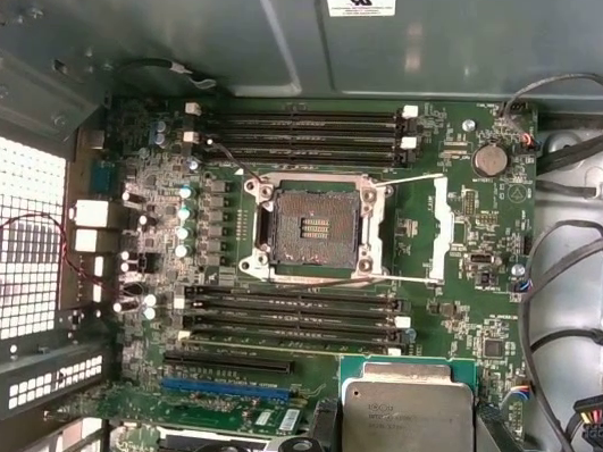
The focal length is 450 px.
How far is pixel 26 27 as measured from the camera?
224 millimetres

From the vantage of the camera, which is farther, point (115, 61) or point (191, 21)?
point (115, 61)

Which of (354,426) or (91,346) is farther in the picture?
(91,346)

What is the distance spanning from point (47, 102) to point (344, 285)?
0.680ft

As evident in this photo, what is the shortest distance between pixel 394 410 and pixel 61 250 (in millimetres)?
245

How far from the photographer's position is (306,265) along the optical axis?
306 mm

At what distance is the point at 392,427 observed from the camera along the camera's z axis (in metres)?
0.144

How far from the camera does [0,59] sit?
21.5cm

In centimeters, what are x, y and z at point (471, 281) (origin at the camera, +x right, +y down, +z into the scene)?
(11.1, 3.6, 28.9)

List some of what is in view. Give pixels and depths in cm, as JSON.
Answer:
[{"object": "cpu", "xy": [408, 430], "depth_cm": 14.3}]

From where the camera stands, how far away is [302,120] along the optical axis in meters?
0.314

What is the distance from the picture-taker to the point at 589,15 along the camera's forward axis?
0.197 m

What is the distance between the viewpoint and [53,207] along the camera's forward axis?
0.290 m

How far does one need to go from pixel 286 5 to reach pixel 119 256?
0.677 feet

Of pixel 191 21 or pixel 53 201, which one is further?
pixel 53 201

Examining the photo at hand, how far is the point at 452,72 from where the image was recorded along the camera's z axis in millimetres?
264

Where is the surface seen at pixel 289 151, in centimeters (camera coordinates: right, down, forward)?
(-0.8, -5.1, 31.4)

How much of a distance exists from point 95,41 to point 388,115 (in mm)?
181
